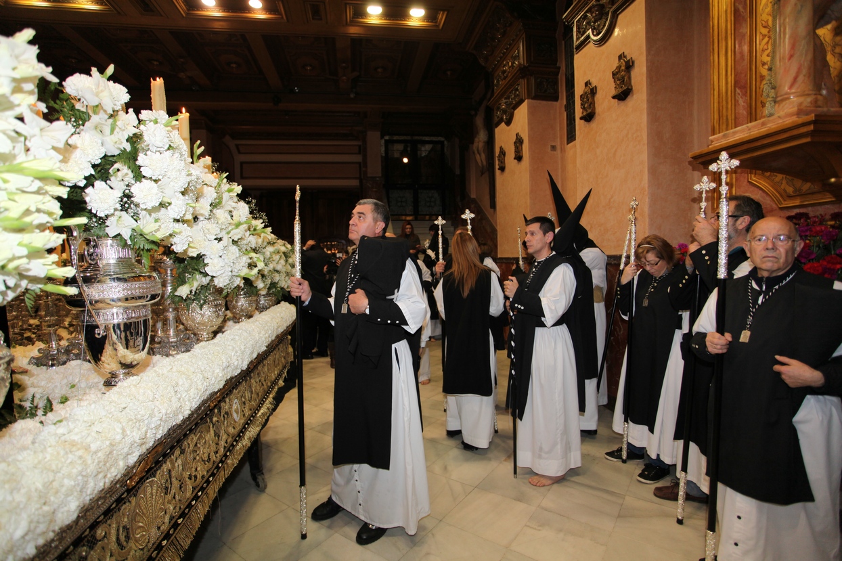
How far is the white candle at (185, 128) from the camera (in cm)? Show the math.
Endpoints: (185, 109), (187, 155)
Real span ~ 24.1 cm
Apparent span = sqrt((187 - 185)**2 + (155 - 109)**2) = 46 px
Focal length ~ 430 px
Distance from the camera = focal length * real span / apparent span = 430 * 24.1 / 46 = 225.3 cm
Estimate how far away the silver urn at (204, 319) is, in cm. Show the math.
Endpoints: (178, 313), (224, 313)
Real span ~ 24.5 cm
Apparent span = 224 - 178 = 46 px
Distance from the camera = focal length * real span / apparent span = 430 * 24.5 / 46 = 229.0 cm
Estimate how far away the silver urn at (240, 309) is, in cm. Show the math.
Endpoints: (226, 301), (257, 301)
Real span ~ 21.0 cm
Apparent span = 257 - 226 = 31 px
Distance from the camera = focal length * real span / apparent span = 430 * 21.0 / 31 = 291.3 cm
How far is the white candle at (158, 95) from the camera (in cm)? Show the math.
Endpoints: (157, 77), (160, 110)
Real span ~ 15.8 cm
Apparent span = sqrt((160 - 157)**2 + (110 - 77)**2) = 33 px
Distance from the camera = focal length * real span / apparent span = 430 * 15.8 / 33 = 205.9 cm
